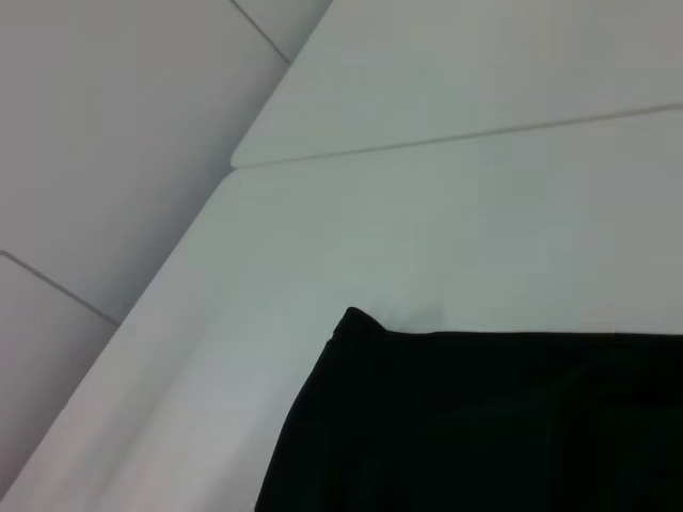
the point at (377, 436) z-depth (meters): 0.345
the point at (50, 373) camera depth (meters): 0.711
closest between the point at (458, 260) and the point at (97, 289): point at (458, 260)
